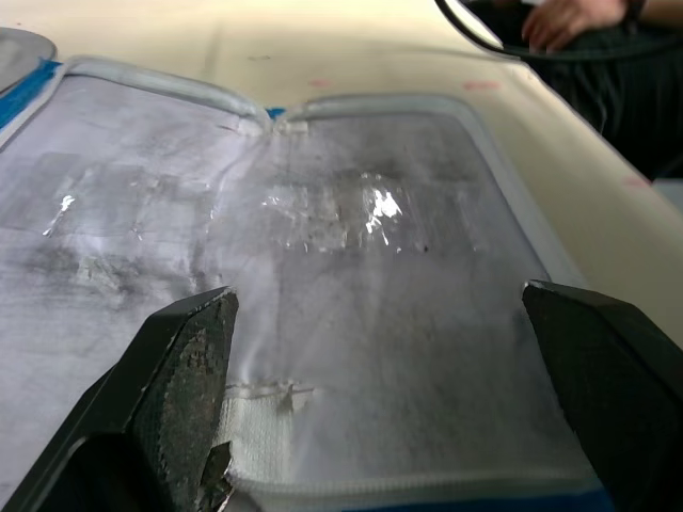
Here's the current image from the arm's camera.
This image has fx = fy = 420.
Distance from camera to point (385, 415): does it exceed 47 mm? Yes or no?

Yes

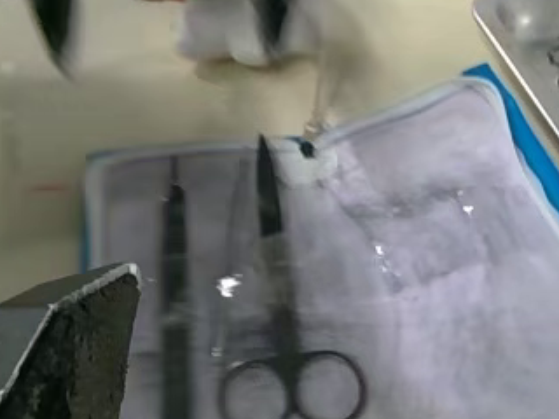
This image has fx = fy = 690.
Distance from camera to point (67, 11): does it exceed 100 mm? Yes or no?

Yes

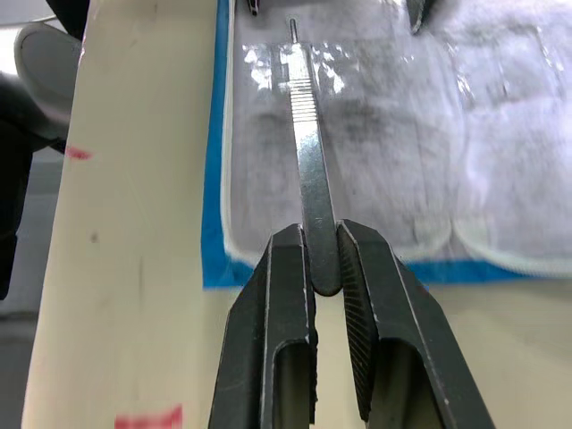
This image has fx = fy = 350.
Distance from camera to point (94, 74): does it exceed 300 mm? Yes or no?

No

